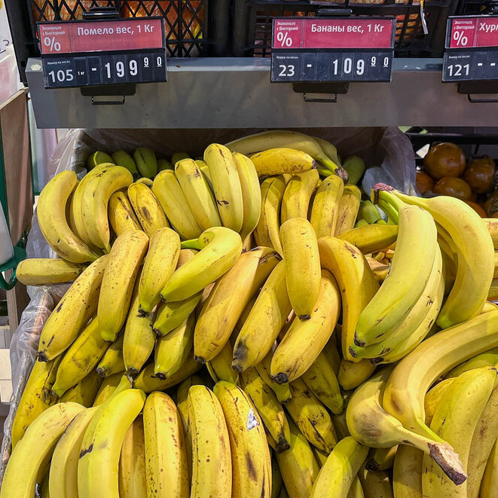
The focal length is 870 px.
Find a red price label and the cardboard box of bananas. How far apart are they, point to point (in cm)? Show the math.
Red price label: pixel (102, 35), depth ~ 92.2 cm
Cardboard box of bananas: pixel (265, 371), depth ~ 86.4 cm
Offset in the image plane ~ 39.6 cm
Depth offset = 92.2 - 86.4 = 5.8 cm
Total distance = sqrt(offset in the image plane**2 + depth offset**2) = sqrt(39.6**2 + 5.8**2) = 40.0 cm
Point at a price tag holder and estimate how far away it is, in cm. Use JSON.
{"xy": [102, 53], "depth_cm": 92.9}
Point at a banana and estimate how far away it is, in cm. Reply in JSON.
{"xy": [459, 438], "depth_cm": 79.2}
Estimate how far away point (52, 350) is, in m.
0.873
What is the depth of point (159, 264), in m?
0.850
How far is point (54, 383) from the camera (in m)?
0.887
